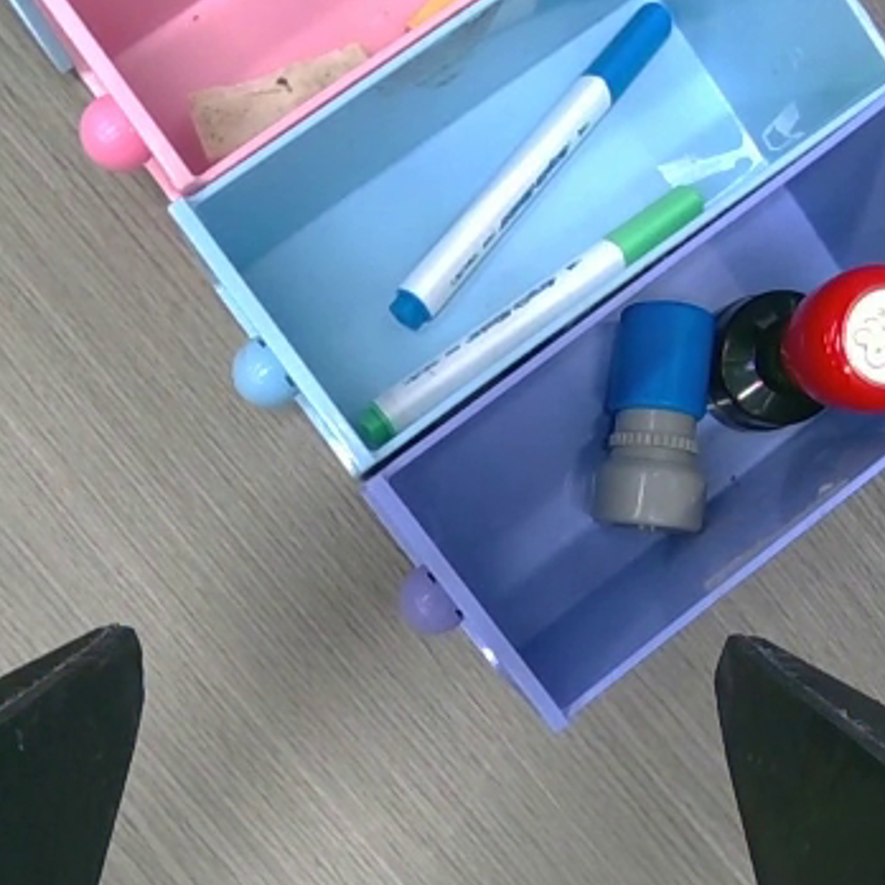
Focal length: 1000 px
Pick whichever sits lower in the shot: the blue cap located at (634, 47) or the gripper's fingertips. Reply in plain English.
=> In the shot, the gripper's fingertips appear lower than the blue cap located at (634, 47).
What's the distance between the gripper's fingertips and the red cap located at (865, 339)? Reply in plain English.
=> 5.9 inches.
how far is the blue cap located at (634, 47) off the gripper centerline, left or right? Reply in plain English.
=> Just about 2.3 inches to the right.
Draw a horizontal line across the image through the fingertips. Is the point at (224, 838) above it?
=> No.
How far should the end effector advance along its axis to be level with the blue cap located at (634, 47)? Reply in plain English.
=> Roughly 8.6 inches.
